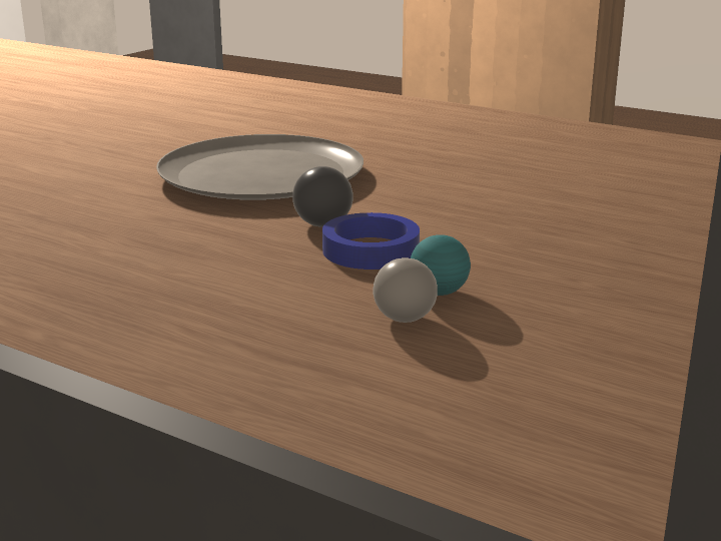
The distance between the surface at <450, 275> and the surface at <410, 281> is 0.066 metres.
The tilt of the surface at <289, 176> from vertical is 90 deg.
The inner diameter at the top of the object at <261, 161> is 0.258 metres.
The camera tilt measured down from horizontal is 23 deg.
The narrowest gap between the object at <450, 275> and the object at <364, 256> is 0.046 metres.
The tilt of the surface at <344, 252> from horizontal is 90 deg.
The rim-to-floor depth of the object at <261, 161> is 0.015 metres.
